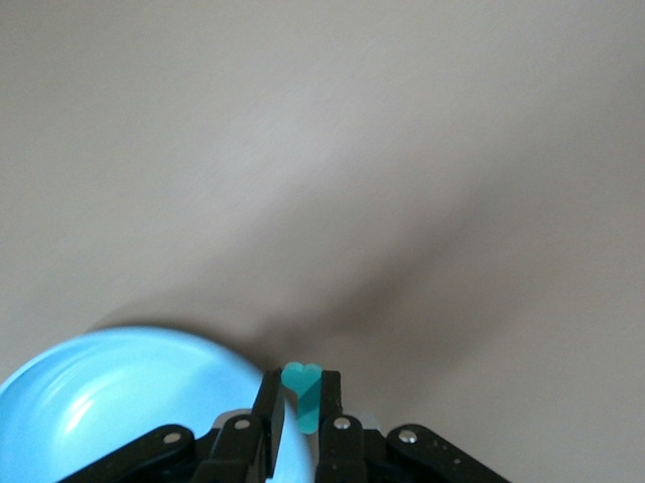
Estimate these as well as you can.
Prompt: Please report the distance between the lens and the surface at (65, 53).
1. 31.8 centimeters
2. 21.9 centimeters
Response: 2.

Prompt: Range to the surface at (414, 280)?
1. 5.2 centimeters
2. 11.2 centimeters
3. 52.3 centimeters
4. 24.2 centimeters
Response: 4.

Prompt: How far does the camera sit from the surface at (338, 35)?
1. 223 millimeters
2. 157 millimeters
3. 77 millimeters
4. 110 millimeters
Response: 1.

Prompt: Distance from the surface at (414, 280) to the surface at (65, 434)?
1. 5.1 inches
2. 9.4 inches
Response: 2.

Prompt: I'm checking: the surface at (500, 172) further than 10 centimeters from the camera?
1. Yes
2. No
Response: 1.

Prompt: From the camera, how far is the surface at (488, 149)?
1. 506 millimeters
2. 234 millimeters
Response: 2.

